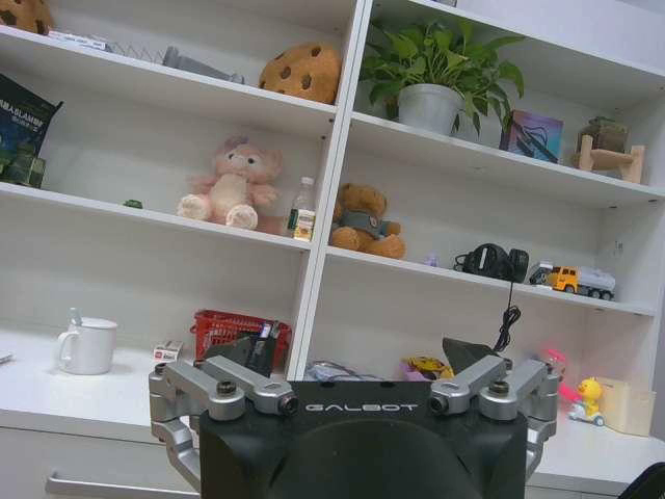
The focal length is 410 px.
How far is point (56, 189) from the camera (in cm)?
110.8
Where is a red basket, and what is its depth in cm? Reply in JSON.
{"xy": [215, 327], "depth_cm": 99.4}
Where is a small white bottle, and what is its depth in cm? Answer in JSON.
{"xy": [301, 217], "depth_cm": 101.6}
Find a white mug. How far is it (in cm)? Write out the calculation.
Pixel: (84, 352)
Opposite edges: (82, 373), (88, 318)
Size in pixels = sqrt((88 - 82)**2 + (373 - 318)**2) = 55 px
Actual size ~ 10.2 cm
Distance from the camera = focal length * actual size / size in pixels = 410 * 10.2 / 55 = 76.0 cm
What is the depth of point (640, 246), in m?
1.226
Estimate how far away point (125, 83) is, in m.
1.031
